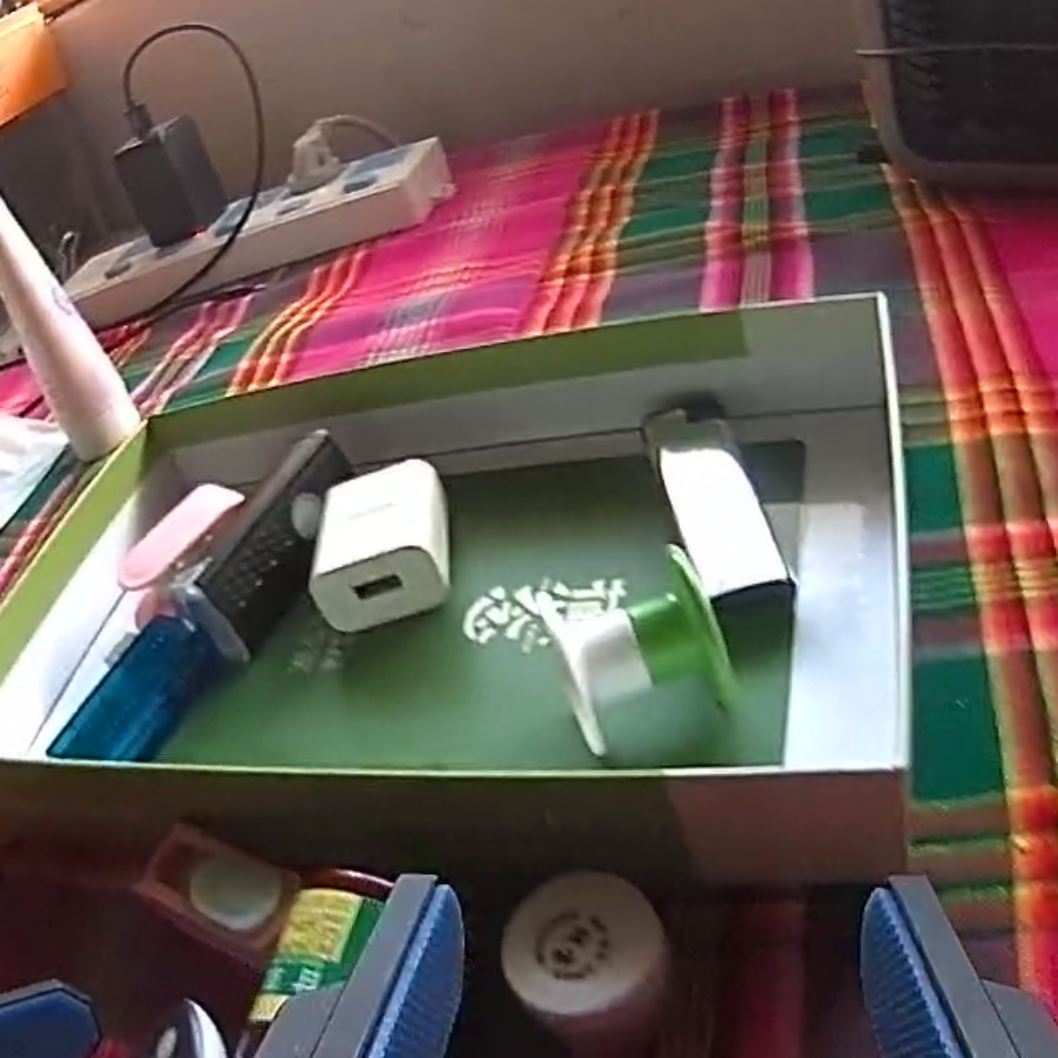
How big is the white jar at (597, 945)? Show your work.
Actual span ≈ 2.7 cm
Edge pixels: (529, 1015), (647, 896)
Span in pixels = sqrt((647 - 529)^2 + (1015 - 896)^2) = 168 px
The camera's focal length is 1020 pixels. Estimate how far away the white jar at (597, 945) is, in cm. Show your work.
Distance from the camera = focal length * actual span / span in pixels = 1020 * 2.7 / 168 = 16.4 cm
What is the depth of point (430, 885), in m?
0.11
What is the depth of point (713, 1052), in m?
0.16
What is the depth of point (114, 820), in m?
0.21
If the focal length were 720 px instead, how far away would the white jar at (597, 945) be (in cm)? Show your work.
Distance from the camera = focal length * actual span / span in pixels = 720 * 2.7 / 168 = 11.6 cm
